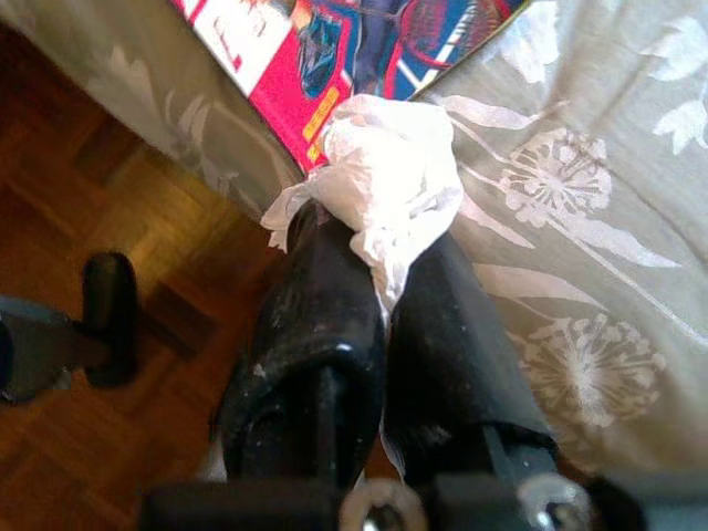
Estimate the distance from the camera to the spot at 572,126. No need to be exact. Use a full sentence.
Measured from the camera, the spot at 572,126 is 229mm away.
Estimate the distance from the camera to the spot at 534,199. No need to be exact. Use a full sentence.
Measured from the camera, the spot at 534,199 is 230mm away.
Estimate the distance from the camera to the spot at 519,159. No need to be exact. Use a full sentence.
Measured from the camera, the spot at 519,159 is 227mm away.
